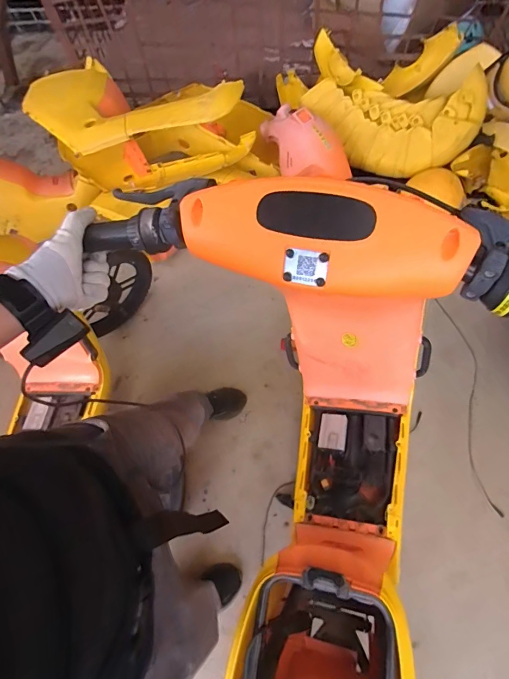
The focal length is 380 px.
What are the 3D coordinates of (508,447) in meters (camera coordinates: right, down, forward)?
(0.861, 0.365, 1.299)

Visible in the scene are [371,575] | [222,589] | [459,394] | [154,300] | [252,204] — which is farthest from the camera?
[154,300]

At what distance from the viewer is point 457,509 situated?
1265 mm

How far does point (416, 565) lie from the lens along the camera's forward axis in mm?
1219

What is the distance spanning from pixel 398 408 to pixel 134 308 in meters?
1.015

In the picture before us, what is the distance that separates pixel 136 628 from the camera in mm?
331

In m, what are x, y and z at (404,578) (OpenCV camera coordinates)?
(0.472, 0.753, 1.208)

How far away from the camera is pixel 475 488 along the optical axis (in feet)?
4.171

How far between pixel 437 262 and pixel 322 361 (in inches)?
26.97

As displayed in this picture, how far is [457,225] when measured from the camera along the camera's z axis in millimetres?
352

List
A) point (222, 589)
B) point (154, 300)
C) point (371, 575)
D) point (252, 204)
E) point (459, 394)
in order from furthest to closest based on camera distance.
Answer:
1. point (154, 300)
2. point (459, 394)
3. point (222, 589)
4. point (371, 575)
5. point (252, 204)

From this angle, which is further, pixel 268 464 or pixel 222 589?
pixel 268 464

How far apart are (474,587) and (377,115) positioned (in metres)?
1.578

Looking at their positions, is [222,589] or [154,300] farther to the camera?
[154,300]

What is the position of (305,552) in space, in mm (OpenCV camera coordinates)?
(91, 375, 676)

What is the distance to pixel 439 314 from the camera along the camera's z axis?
57.79 inches

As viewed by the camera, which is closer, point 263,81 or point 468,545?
point 468,545

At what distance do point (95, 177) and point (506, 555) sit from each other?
77.35 inches

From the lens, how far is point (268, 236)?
1.313 ft

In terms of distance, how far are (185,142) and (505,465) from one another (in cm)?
162.9

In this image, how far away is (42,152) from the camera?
2.069m

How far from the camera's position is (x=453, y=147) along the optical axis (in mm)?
1323

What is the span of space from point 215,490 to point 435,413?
0.846m
